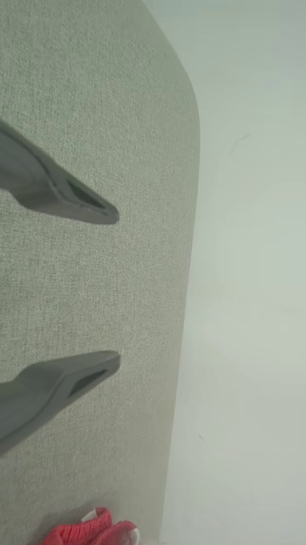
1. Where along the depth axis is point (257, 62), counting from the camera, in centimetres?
About 61.5 centimetres.
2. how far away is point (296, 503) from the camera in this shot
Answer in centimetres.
I'd estimate 53.5 centimetres.
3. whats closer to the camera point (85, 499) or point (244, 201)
Point (85, 499) is closer to the camera.
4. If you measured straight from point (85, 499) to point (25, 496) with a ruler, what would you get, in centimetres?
7.5 centimetres
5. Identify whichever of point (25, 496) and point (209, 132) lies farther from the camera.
Point (209, 132) is farther.
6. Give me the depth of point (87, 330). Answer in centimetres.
About 25.5 centimetres.
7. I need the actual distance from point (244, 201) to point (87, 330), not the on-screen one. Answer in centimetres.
Best guess: 46.1 centimetres.
